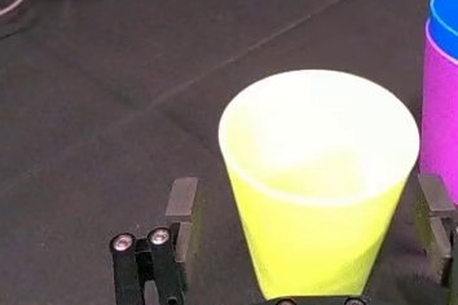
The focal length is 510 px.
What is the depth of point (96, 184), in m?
0.25
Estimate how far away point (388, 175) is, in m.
0.17
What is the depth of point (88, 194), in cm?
24.9
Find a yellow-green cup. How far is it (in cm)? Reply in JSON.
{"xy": [318, 144], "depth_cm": 19.5}
